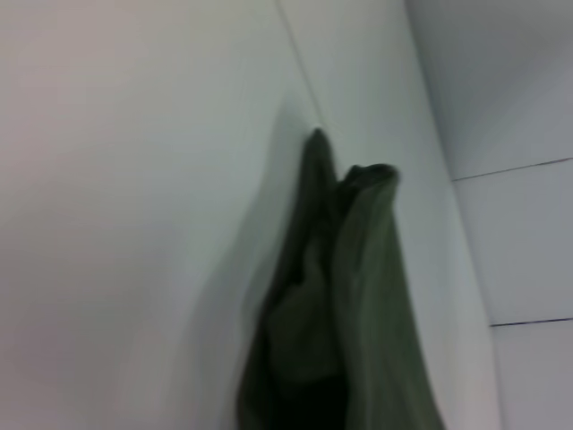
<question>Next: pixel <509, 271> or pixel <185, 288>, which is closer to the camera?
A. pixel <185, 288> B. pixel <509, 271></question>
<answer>A</answer>
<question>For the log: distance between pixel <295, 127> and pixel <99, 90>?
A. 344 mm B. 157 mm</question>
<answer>B</answer>
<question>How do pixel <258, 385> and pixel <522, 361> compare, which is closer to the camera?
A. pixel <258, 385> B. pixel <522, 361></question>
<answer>A</answer>
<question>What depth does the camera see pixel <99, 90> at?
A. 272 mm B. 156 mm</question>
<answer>B</answer>
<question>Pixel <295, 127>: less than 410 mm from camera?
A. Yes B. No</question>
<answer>A</answer>
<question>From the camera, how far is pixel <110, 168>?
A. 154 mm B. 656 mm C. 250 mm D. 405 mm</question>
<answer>A</answer>
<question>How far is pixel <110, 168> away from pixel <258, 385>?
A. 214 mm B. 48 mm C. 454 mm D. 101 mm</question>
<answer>D</answer>
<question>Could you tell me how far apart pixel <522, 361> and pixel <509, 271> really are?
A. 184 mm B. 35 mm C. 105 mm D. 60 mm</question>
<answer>A</answer>
